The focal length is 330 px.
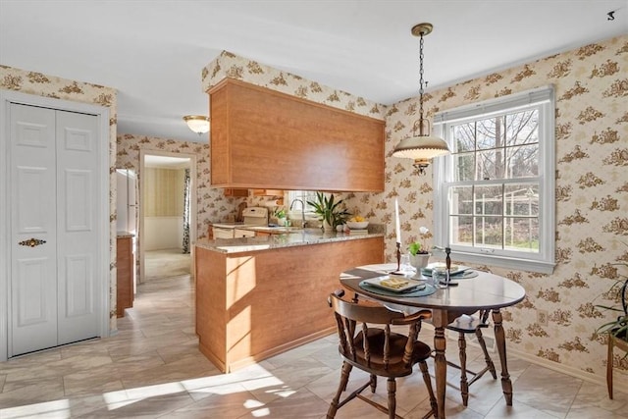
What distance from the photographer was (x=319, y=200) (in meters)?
4.41

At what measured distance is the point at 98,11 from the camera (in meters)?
2.08

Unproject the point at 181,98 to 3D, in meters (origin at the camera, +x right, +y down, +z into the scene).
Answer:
(-1.52, -1.26, 3.79)

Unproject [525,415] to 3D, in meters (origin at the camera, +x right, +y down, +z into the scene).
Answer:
(1.33, 1.29, 2.08)

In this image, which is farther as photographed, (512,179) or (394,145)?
(394,145)

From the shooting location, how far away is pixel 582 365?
258 cm

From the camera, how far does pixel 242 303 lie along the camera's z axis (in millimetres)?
2719

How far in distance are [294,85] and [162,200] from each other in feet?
24.8

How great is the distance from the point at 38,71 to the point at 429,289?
3.74 metres

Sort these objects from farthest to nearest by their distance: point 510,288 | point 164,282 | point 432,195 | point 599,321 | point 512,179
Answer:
point 164,282 → point 432,195 → point 512,179 → point 599,321 → point 510,288

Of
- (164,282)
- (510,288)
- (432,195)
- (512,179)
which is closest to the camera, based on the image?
(510,288)

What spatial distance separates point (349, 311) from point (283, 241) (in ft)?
4.91

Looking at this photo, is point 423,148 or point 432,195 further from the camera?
point 432,195

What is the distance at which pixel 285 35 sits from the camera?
2.39 meters

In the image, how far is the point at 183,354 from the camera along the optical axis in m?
2.95

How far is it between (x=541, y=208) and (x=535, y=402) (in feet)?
4.96

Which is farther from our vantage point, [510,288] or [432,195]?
[432,195]

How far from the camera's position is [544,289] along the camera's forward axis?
2789 millimetres

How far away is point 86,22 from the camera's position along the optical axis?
2.21m

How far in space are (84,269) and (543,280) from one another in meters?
4.18

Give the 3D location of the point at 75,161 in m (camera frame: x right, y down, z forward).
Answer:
(-2.28, -0.46, 3.17)

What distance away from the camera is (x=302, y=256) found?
10.4ft

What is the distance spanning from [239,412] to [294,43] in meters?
2.59
